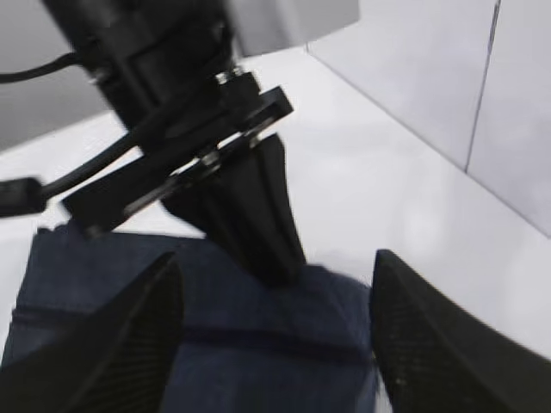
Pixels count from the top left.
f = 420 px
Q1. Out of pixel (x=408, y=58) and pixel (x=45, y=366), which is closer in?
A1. Pixel (x=45, y=366).

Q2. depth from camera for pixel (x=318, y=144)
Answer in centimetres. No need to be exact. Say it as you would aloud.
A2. Sixty-three centimetres.

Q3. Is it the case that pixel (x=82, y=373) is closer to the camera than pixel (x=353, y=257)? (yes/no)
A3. Yes.

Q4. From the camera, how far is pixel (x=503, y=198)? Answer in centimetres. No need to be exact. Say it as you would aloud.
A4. Fifty-one centimetres.

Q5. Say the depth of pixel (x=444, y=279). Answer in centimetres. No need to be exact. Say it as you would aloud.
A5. Forty-five centimetres.

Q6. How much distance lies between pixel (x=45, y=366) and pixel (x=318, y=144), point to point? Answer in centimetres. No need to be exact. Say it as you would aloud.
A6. Fifty-eight centimetres.

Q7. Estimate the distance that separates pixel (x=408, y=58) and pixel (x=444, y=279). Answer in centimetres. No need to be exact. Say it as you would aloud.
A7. Twenty-nine centimetres.

